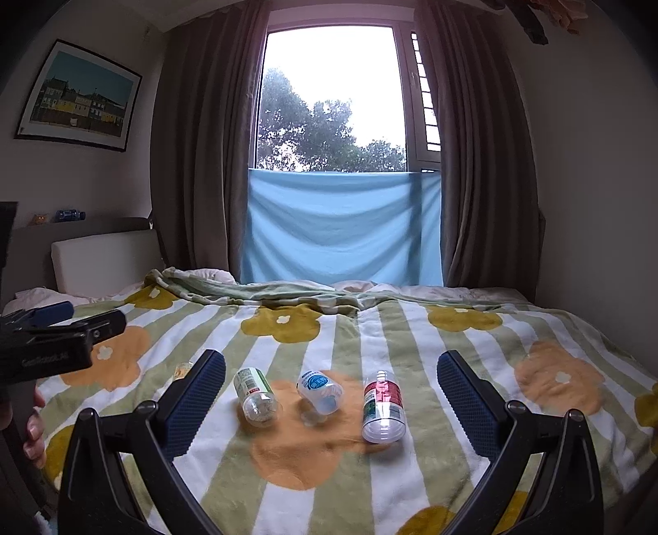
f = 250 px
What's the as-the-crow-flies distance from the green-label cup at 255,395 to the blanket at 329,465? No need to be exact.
roughly 16 cm

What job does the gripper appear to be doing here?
Picking up plastic containers from a bed

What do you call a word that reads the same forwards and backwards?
A palindrome

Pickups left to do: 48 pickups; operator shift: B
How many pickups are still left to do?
There are 48 pickups left to do.

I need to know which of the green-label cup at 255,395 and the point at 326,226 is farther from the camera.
the point at 326,226

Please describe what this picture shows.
Black grippers reach over a bed with a striped, flowered cover and a few clear plastic containers on it, in front of a window with dark curtains and a blue cloth across its lower part.

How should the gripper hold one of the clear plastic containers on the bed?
Gently, so it isn't crushed

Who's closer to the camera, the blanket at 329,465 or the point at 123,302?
the blanket at 329,465

